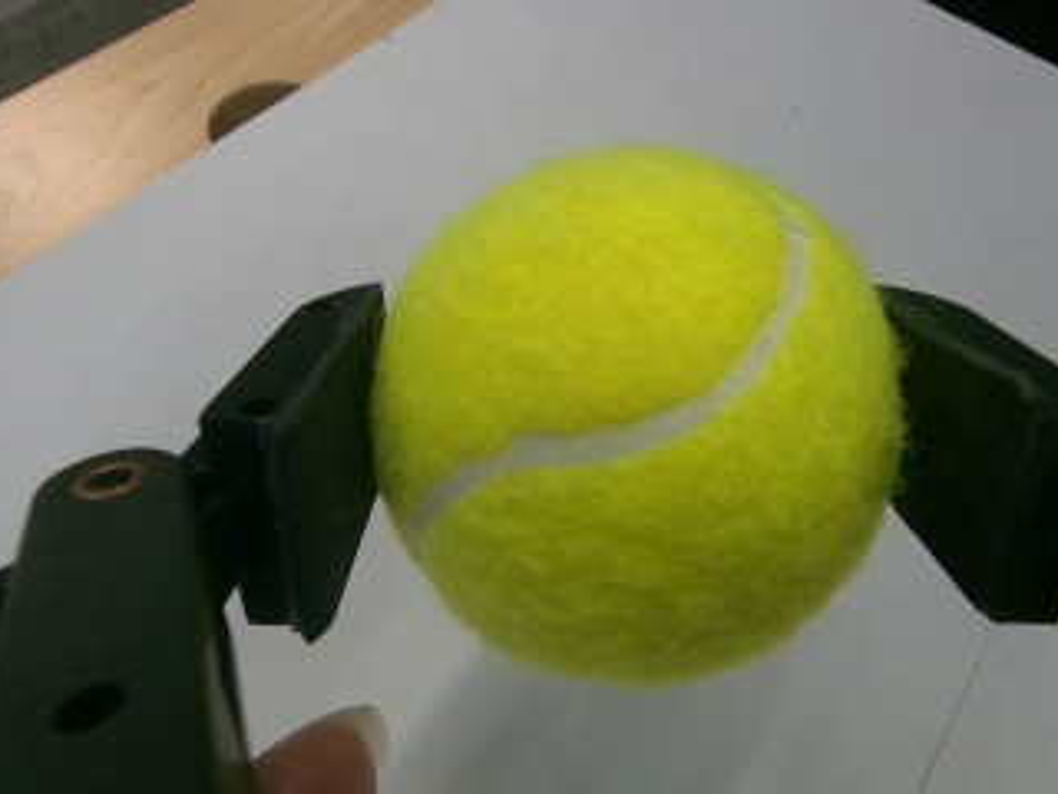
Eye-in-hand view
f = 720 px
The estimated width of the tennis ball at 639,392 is 6.7 centimetres.
